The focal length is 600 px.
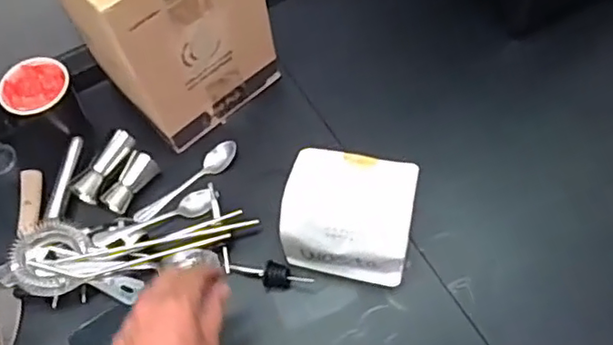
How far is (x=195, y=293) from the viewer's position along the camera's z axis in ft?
1.619

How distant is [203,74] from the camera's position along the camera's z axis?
67.8 cm

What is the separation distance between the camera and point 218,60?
68.1cm

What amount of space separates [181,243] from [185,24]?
236 millimetres

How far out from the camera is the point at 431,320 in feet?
2.059

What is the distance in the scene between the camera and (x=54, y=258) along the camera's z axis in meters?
0.645

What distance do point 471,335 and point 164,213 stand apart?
0.365m

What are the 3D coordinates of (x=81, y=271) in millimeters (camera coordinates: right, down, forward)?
(-239, 105, 638)

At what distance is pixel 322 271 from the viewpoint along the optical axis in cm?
65.5

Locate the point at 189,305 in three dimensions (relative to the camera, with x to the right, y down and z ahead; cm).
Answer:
(-9.3, 10.6, 48.0)

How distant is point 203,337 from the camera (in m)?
0.477

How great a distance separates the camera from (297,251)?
2.042ft

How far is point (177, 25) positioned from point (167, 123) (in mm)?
131

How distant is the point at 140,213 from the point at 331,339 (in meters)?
0.282

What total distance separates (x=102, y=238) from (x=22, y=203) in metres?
0.125

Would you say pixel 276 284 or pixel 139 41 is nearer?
pixel 139 41

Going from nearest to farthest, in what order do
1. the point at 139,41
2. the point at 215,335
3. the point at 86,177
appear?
the point at 215,335 < the point at 139,41 < the point at 86,177

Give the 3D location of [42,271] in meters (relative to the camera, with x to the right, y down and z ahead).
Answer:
(-0.276, 0.103, 0.628)

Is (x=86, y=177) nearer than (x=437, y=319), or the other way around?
(x=437, y=319)

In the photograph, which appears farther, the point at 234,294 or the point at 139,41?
the point at 234,294

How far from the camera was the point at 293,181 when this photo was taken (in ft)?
2.010

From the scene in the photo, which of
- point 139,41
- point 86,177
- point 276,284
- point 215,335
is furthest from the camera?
point 86,177

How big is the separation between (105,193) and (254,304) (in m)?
0.220
